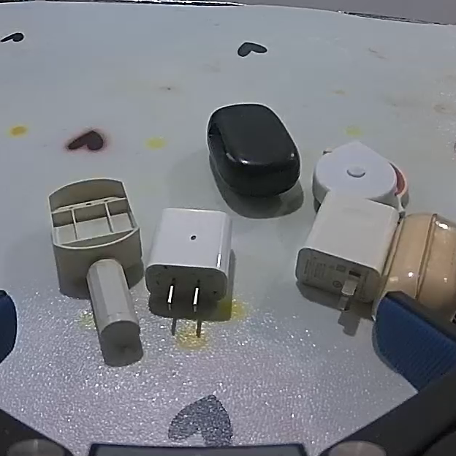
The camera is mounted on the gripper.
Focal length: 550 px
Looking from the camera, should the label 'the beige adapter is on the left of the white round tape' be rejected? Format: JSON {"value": "no"}
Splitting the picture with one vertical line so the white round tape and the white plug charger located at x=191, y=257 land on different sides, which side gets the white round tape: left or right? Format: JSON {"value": "right"}
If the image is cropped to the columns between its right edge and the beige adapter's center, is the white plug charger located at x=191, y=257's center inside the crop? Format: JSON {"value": "yes"}
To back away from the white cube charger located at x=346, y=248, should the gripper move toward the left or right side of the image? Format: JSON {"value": "left"}
